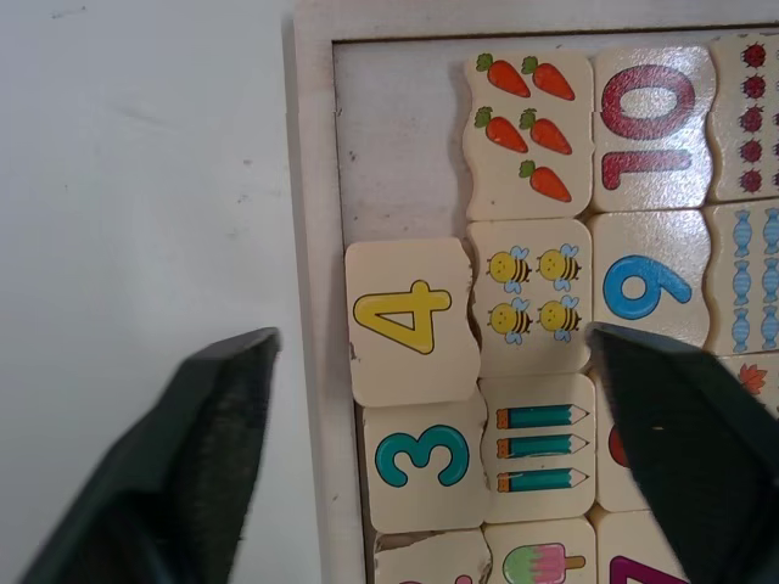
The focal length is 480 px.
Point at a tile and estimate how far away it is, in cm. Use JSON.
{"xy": [415, 349], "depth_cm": 10.5}
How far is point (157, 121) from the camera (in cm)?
10.6
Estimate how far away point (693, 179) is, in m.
0.109
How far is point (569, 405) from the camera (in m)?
0.112
